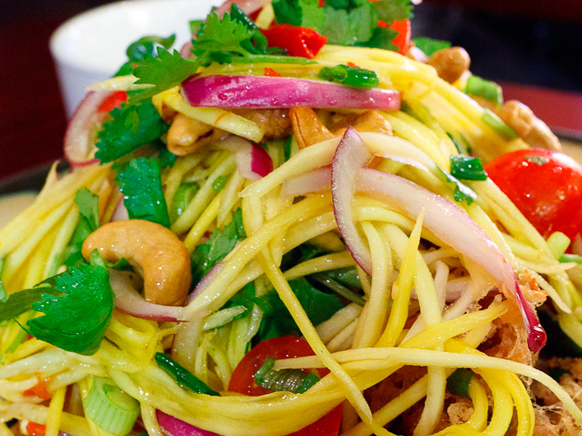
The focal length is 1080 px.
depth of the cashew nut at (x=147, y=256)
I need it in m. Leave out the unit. 0.248
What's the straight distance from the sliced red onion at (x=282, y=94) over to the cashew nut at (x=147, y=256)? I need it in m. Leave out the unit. 0.049
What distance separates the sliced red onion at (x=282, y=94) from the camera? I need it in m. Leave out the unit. 0.254
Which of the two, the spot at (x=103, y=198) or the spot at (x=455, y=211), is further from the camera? spot at (x=103, y=198)
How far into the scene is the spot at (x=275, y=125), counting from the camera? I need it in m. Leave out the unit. 0.257
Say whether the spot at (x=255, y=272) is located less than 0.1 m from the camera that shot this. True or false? false
